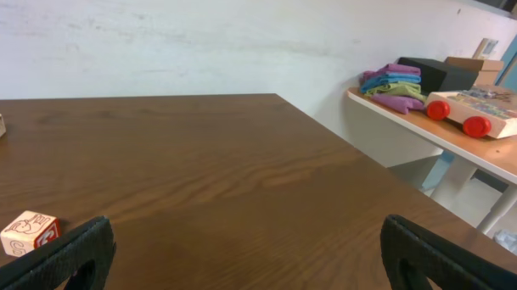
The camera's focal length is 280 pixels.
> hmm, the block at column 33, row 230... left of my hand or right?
left
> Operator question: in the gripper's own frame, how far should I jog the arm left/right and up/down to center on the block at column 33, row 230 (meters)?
0.188 meters to the left and 0.107 meters down
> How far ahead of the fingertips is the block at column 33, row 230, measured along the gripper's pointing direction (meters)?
0.114 meters
